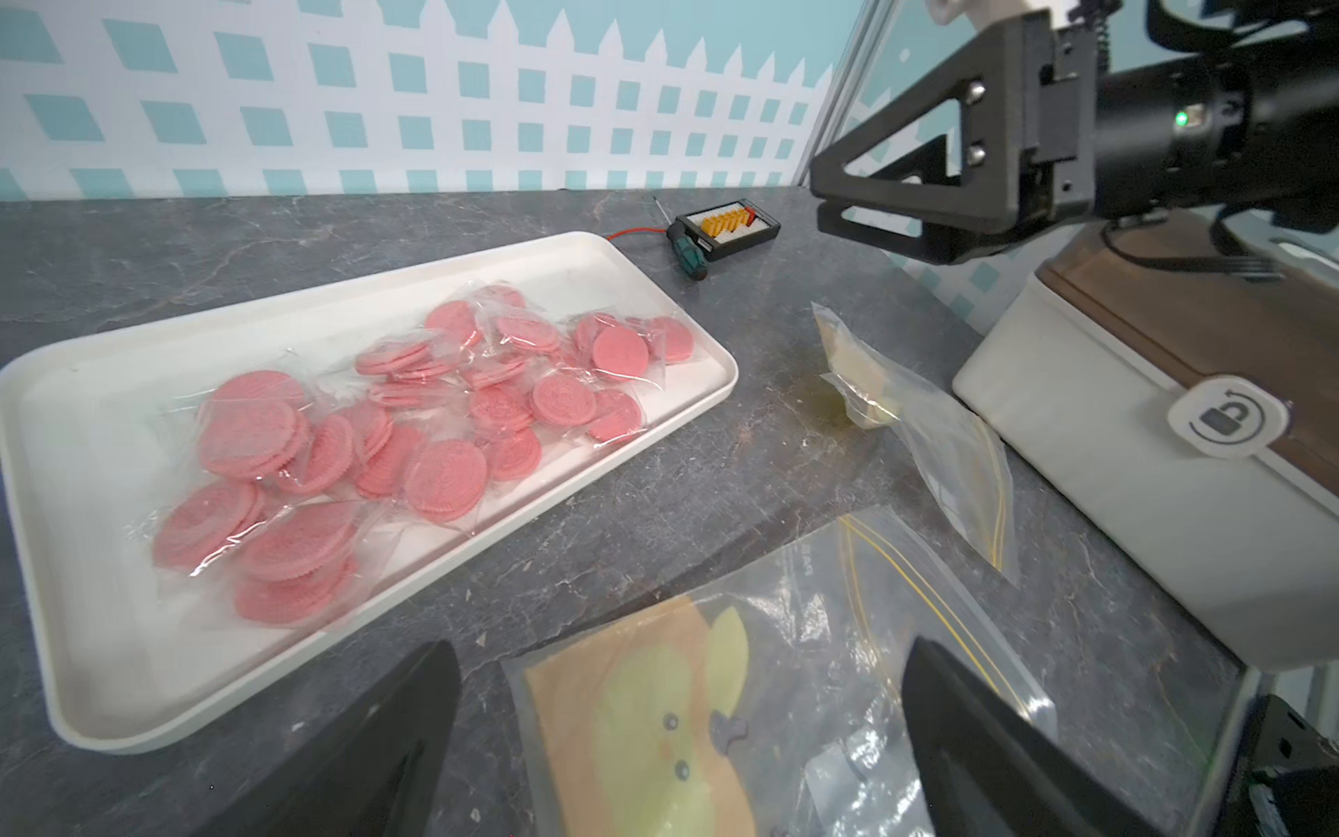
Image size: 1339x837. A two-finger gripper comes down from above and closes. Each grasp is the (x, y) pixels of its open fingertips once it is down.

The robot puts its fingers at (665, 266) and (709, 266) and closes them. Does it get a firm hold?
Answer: Yes

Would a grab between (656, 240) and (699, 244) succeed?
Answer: No

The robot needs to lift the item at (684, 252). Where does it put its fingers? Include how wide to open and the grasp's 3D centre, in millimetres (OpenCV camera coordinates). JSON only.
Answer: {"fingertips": [[666, 268], [711, 273]], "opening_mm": 54, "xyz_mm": [15, -139, 512]}

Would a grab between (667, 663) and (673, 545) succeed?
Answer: No

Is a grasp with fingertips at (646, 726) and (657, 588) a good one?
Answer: Yes

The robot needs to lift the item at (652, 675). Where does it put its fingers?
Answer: [[610, 600], [613, 723]]

